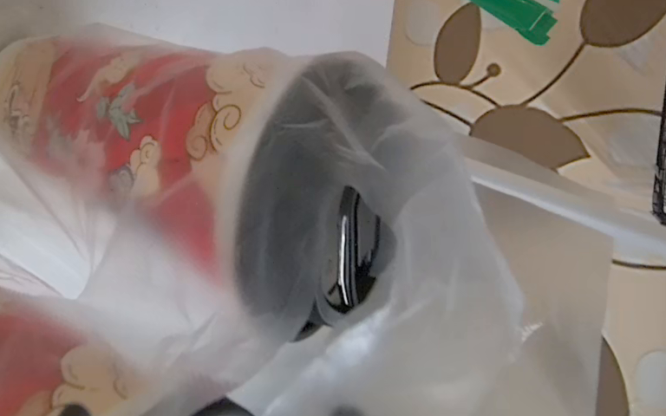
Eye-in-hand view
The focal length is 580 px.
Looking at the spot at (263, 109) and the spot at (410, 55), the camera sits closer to the spot at (263, 109).
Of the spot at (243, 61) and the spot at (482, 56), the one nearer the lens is the spot at (243, 61).
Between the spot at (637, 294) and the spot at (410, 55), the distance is 38 cm.
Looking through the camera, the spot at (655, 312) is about 78 cm away.
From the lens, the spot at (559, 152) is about 79 cm away.
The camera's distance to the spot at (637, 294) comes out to 78 cm.
